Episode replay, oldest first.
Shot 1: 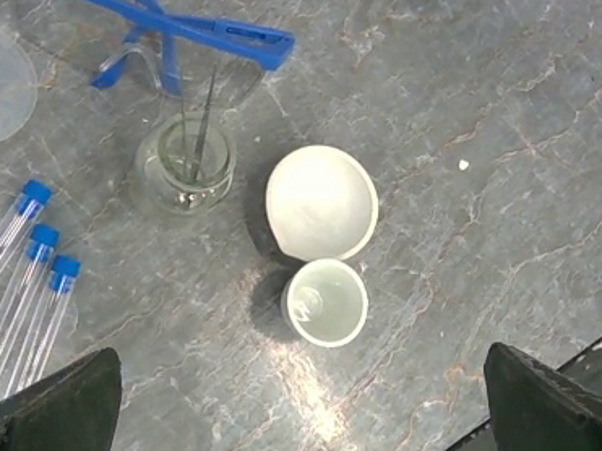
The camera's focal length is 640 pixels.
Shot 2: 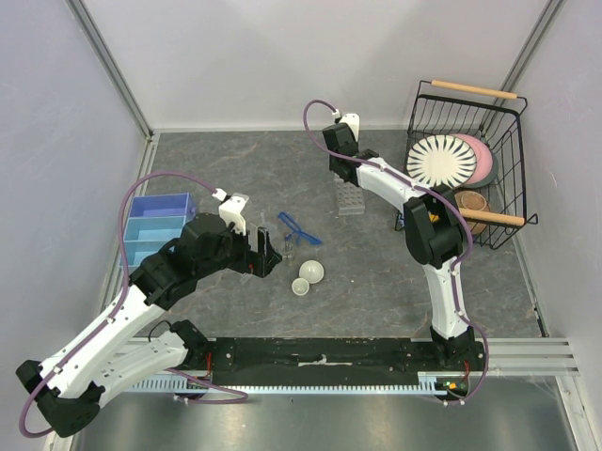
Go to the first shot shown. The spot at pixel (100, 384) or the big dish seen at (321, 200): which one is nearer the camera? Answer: The spot at pixel (100, 384).
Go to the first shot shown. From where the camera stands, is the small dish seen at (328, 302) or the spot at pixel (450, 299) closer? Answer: The small dish seen at (328, 302).
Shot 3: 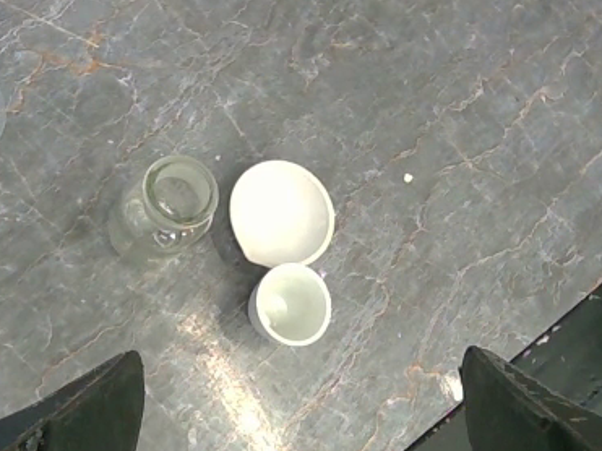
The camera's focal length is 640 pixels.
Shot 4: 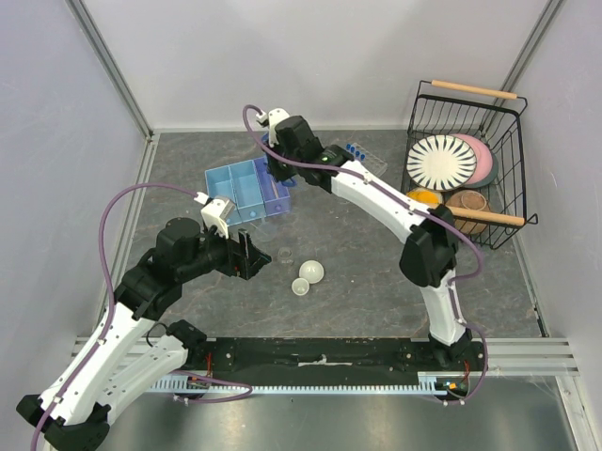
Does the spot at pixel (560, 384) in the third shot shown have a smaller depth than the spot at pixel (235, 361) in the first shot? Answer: No.
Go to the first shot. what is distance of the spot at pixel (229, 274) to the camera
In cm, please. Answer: 35.2 cm.
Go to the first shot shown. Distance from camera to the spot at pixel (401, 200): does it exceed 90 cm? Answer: No.
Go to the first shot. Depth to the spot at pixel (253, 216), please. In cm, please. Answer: 36.2 cm.
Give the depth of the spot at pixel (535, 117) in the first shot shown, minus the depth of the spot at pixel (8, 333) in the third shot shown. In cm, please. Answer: 11.6 cm.
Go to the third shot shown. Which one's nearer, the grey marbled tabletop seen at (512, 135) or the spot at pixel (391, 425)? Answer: The spot at pixel (391, 425).
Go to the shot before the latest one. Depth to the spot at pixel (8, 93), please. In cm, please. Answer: 35.1 cm.
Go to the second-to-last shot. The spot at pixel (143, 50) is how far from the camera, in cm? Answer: 38.8 cm.
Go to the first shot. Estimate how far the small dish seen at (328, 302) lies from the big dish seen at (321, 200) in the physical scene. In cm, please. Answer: 5.8 cm.
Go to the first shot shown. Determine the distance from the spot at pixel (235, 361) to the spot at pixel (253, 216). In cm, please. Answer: 8.1 cm.
